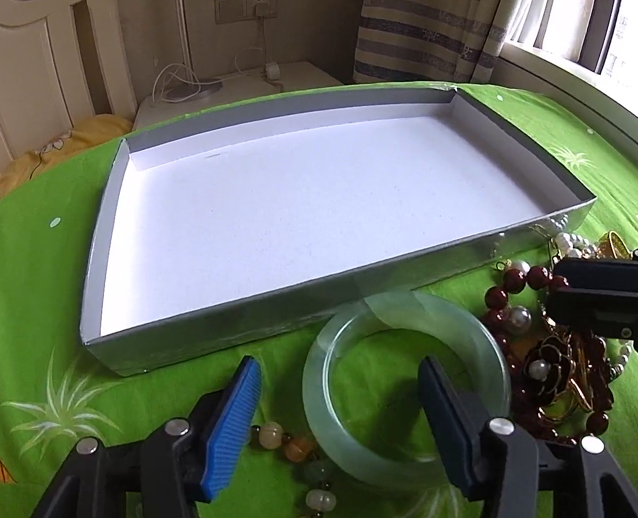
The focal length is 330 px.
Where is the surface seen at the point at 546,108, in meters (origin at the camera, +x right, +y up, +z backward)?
(0.318, 0.224, -0.352)

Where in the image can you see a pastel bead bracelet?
[312, 496]

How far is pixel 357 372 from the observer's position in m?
0.12

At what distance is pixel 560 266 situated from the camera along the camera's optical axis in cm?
12.5

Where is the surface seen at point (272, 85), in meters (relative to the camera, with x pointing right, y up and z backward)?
(-0.121, 0.432, -0.729)

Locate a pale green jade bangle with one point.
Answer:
(410,307)

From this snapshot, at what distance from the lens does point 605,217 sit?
0.644 feet

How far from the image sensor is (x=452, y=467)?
2.60 inches

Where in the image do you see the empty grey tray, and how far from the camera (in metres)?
(287, 305), 0.118 metres

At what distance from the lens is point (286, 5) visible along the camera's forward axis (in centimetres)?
73.8

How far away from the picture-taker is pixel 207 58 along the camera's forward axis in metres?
0.77

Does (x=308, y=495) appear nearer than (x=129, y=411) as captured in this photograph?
Yes

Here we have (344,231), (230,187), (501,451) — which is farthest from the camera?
(230,187)

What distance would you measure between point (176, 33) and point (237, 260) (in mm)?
867

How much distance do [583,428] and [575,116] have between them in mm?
477

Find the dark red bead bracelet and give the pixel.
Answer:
[501,297]

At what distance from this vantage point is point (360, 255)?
16.4 centimetres

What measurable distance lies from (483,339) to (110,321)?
0.554ft

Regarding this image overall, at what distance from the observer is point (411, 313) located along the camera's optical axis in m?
0.13

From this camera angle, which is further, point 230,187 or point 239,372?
point 230,187

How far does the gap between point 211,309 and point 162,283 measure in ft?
0.20
